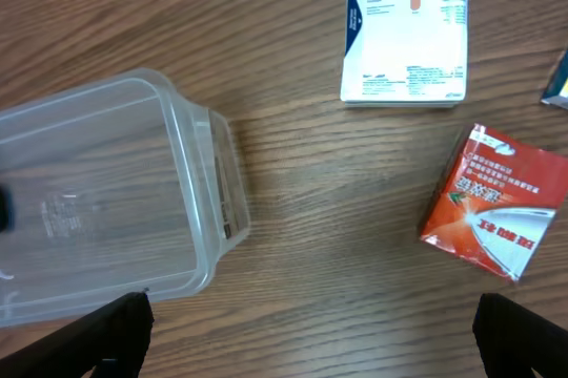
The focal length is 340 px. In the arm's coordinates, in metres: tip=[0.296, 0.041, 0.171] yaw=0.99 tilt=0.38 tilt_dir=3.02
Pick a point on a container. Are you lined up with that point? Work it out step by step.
Container: pixel (108, 158)
Spot straight below the gripper: (348, 211)
Error right in the image ≈ -0.221 m
Error up in the image ≈ 0.042 m
Image right, in the arm's axes = (cos(yaw), sin(yaw)) = (cos(0.99), sin(0.99)) = (0.549, 0.836)
Image up, in the arm's axes = (-sin(yaw), cos(yaw)) = (-0.836, 0.549)
Move = error right * image right + error up * image up = -0.221 * (0.549, 0.836) + 0.042 * (-0.836, 0.549) = (-0.156, -0.162) m
Goal = tip + move = (0.296, 0.041) + (-0.156, -0.162) = (0.140, -0.121) m
Distance to move = sqrt((-0.156)^2 + (-0.162)^2) = 0.225 m
Lined up (within 0.02 m)? 0.225 >= 0.02, so no
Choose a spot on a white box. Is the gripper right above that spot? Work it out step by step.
White box: pixel (406, 57)
Spot straight below the gripper: (348, 211)
Error right in the image ≈ 0.038 m
Error up in the image ≈ 0.108 m
Image right, in the arm's axes = (cos(yaw), sin(yaw)) = (cos(0.99), sin(0.99)) = (0.549, 0.836)
Image up, in the arm's axes = (-sin(yaw), cos(yaw)) = (-0.836, 0.549)
Move = error right * image right + error up * image up = 0.038 * (0.549, 0.836) + 0.108 * (-0.836, 0.549) = (-0.069, 0.091) m
Goal = tip + move = (0.296, 0.041) + (-0.069, 0.091) = (0.227, 0.132) m
Distance to move = sqrt((-0.069)^2 + 0.091^2) = 0.114 m
Lined up (within 0.02 m)? 0.114 >= 0.02, so no
